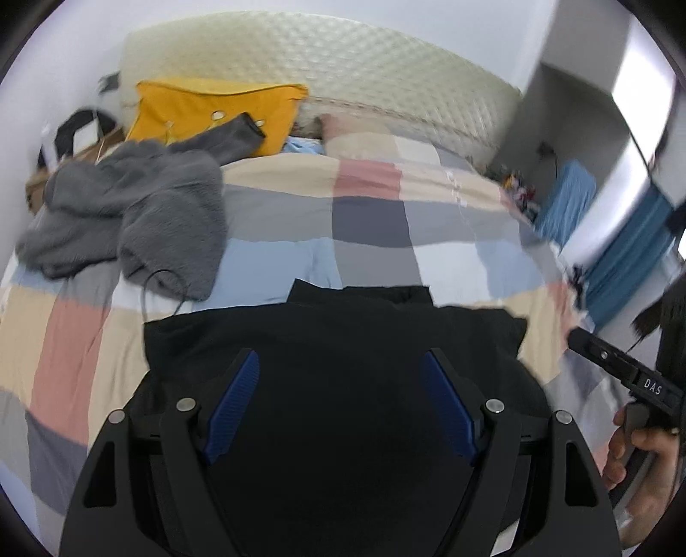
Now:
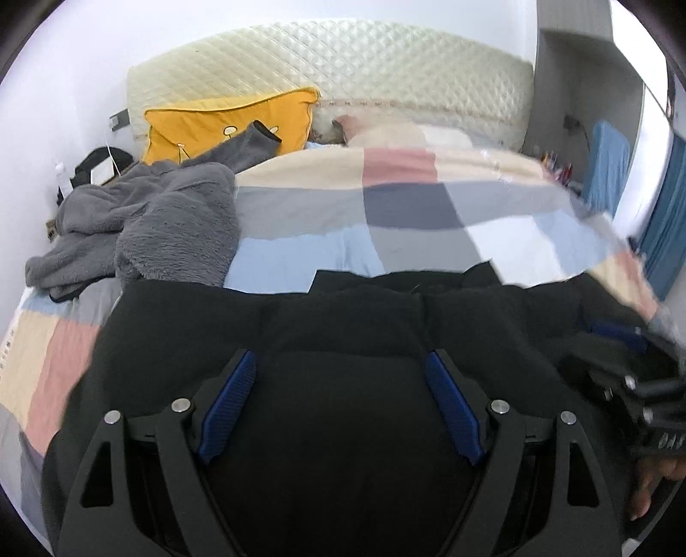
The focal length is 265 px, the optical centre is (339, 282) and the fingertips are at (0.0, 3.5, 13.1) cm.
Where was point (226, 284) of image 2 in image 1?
[217, 281]
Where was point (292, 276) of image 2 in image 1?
[271, 280]
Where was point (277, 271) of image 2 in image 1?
[258, 274]
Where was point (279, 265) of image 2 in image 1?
[260, 268]
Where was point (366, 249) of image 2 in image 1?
[329, 261]
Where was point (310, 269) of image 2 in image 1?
[288, 277]
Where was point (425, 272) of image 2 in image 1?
[374, 288]
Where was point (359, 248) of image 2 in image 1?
[323, 259]
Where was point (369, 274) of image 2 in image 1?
[331, 285]
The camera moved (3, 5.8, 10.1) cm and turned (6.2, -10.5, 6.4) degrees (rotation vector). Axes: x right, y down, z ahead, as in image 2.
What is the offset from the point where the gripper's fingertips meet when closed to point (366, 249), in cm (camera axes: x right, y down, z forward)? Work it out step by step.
Match in image 1: (329, 261)
Lens distortion: small
With the camera's turn undone = (329, 261) rotated by (-6.2, 10.5, -6.4) degrees = (377, 288)
Shift in y = 288 − 249 = 39 px
Pixels from centre = 288 − 282 = 6 px
Depth = (focal length × move down − pixels from centre × move ahead) / shift = (265 × 5.8 − 6 × 10.1) / 39 = (1537 − 60.6) / 39 = 1476.4 / 39 = 37.9 cm
Right of the camera = (x − centre x) × depth / focal length = (366 − 339) × 37.9 / 265 = 3.9 cm
Down from the camera = (y − centre y) × depth / focal length = (249 − 282) × 37.9 / 265 = -4.7 cm
From the fingertips = (right, down, depth) − fingertips = (3.9, -4.7, 37.9) − (0.0, 3.5, 13.1) = (3.9, -8.2, 24.8) cm
Between the fingers? no
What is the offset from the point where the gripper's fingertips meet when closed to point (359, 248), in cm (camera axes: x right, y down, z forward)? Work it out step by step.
Match in image 1: (323, 259)
Lens distortion: small
With the camera's turn undone = (323, 259) rotated by (-6.2, 10.5, -6.4) degrees = (371, 287)
Shift in y = 287 − 248 = 39 px
Pixels from centre = 287 − 282 = 5 px
Depth = (focal length × move down − pixels from centre × move ahead) / shift = (265 × 5.8 − 5 × 10.1) / 39 = (1537 − 50.5) / 39 = 1486.5 / 39 = 38.1 cm
Right of the camera = (x − centre x) × depth / focal length = (359 − 339) × 38.1 / 265 = 2.9 cm
Down from the camera = (y − centre y) × depth / focal length = (248 − 282) × 38.1 / 265 = -4.9 cm
From the fingertips = (right, down, depth) − fingertips = (2.9, -4.9, 38.1) − (0.0, 3.5, 13.1) = (2.9, -8.4, 25.0) cm
Between the fingers? no
